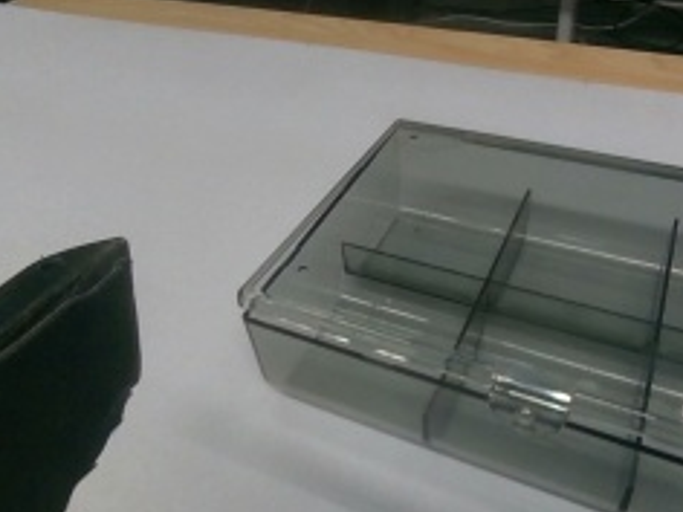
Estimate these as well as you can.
The range from the camera to point [299, 33] is 21.0 in.
The range from the camera to point [206, 496] is 8.2 in.
The range from the camera to point [461, 10] is 81.2 in.
The range from the camera to point [183, 172] is 13.8 in.
The range from the camera to point [151, 409] is 9.3 in.
The range from the camera to point [33, 122] is 16.2 in.
The z-distance from the camera to point [423, 192] is 11.2 in.
Between point [423, 192] and point [183, 172], the distance is 5.6 in.
